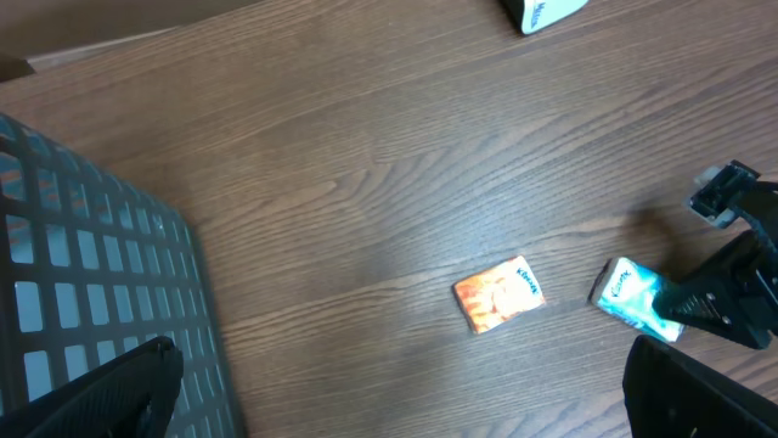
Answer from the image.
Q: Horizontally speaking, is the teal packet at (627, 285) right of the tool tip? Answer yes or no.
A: yes
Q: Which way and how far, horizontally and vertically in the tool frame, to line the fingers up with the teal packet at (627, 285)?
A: right: 0.222 m and down: 0.144 m
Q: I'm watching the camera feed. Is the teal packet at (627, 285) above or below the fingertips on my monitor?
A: above
